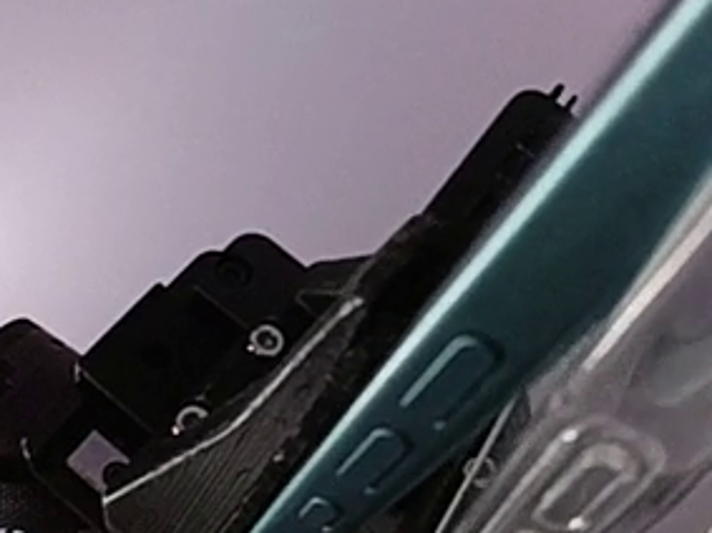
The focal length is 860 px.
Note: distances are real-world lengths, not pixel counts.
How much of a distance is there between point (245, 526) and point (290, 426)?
1.01 inches

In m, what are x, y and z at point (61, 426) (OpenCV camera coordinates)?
(-0.059, 0.032, 0.163)

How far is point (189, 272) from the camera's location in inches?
7.08

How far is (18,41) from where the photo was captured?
0.68 meters

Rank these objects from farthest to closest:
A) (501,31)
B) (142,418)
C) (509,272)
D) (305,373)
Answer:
(501,31)
(142,418)
(305,373)
(509,272)

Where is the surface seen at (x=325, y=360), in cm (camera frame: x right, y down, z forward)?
(-0.4, 1.1, 10.3)

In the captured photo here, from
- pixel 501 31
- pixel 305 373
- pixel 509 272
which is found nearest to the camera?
pixel 509 272

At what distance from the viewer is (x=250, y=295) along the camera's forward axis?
0.17 m

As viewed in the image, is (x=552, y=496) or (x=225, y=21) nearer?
(x=552, y=496)

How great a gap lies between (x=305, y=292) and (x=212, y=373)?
0.082 feet

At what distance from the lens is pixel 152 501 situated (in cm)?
13.4

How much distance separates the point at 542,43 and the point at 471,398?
2.122 ft

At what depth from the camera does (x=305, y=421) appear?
0.357 feet

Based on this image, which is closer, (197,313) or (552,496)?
(552,496)

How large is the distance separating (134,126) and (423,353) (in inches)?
26.22

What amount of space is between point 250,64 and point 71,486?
0.55 m

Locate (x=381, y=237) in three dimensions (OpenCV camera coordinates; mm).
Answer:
(20, -23, 688)

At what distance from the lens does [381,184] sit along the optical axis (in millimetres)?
682

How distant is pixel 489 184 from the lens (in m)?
0.20

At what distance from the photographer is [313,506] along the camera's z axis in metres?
0.08

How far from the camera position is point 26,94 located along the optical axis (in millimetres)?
685

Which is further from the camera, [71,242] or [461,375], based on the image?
[71,242]

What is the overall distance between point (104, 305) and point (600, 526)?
27.25 inches
